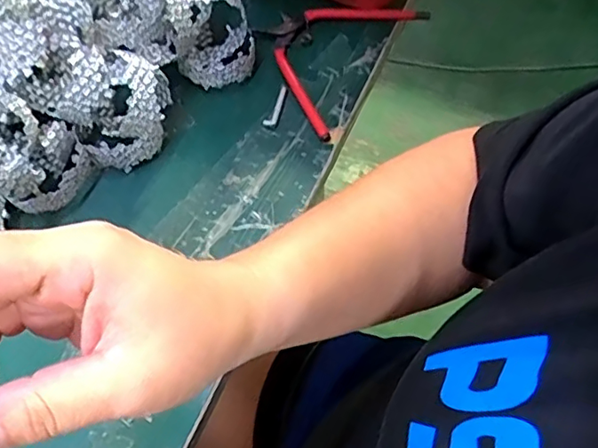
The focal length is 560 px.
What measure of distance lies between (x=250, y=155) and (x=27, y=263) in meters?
0.267

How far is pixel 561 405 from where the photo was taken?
0.193 meters

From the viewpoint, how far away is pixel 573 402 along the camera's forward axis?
190 millimetres

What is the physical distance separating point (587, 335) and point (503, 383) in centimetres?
3.5

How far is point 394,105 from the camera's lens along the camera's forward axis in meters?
1.398

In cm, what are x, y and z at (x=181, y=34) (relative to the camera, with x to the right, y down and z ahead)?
(-8.6, -13.9, 40.9)

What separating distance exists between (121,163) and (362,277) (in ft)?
0.735

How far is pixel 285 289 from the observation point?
234 millimetres

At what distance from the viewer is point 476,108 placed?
1.420 m

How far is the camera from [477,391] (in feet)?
0.717

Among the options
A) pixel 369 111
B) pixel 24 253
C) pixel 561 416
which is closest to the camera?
pixel 24 253

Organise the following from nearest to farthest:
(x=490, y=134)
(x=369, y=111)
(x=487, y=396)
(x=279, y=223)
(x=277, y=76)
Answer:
1. (x=487, y=396)
2. (x=490, y=134)
3. (x=279, y=223)
4. (x=277, y=76)
5. (x=369, y=111)

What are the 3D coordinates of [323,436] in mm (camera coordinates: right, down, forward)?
(17, 148, 396)

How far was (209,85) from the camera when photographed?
1.460 feet

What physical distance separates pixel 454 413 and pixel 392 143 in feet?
4.037

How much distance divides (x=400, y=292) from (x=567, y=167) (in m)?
0.103

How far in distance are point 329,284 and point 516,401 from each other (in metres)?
0.087

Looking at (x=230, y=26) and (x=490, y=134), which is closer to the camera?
(x=490, y=134)

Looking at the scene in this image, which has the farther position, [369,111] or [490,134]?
[369,111]

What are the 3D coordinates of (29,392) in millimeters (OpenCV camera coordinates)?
(-82, 51, 170)

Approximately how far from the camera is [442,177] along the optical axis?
1.013 feet

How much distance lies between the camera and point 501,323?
23.0 centimetres

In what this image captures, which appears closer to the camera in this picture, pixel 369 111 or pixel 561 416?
pixel 561 416
